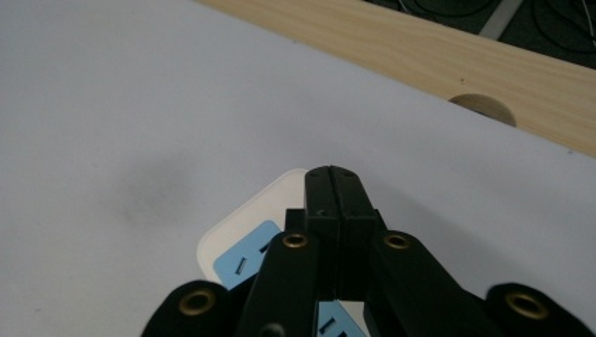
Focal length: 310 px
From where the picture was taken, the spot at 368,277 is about 78 millimeters away.
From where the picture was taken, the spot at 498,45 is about 245 millimeters away.
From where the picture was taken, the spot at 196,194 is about 188 millimeters away.
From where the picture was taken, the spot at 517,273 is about 146 millimeters away.
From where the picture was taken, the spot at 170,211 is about 185 millimeters away.
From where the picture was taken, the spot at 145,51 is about 265 millimeters away.
